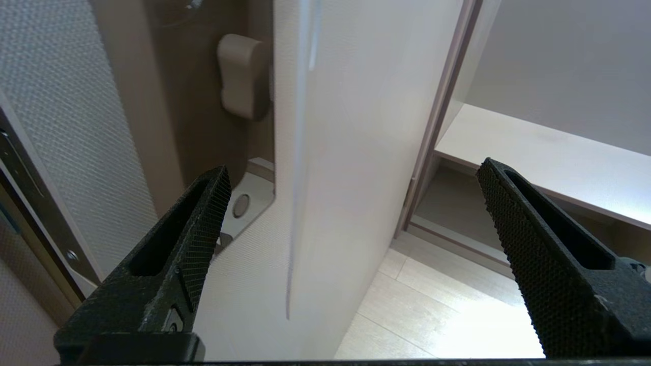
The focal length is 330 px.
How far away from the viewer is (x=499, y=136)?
4.018 ft

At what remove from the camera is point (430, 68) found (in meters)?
0.72

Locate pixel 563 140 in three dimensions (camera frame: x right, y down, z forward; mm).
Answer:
(904, -175, 1240)

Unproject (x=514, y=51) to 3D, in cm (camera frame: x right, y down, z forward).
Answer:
(72.1, -51.5, 124.9)

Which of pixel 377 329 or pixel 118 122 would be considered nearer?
pixel 118 122

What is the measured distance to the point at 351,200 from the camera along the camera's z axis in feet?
1.70

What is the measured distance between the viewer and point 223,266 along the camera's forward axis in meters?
0.25

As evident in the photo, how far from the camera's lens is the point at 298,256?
39.6 centimetres

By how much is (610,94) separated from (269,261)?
1.42 m

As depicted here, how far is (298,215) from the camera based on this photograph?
1.153 feet

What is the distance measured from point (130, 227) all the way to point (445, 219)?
1.30 meters

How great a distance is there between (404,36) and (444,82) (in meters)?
0.51

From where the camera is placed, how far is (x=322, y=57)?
0.27 meters

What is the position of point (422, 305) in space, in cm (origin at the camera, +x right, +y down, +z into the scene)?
(32.0, 39.3, 108.6)

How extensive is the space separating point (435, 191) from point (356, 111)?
1.14m

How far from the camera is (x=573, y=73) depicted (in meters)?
1.19

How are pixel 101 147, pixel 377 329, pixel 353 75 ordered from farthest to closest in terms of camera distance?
pixel 377 329
pixel 353 75
pixel 101 147

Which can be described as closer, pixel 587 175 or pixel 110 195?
pixel 110 195

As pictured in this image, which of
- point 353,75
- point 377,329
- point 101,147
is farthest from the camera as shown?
point 377,329

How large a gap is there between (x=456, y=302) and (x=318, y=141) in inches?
39.16

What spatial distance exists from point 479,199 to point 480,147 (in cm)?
36.0

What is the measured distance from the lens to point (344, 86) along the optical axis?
338mm

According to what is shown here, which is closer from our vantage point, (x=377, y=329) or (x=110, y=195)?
(x=110, y=195)
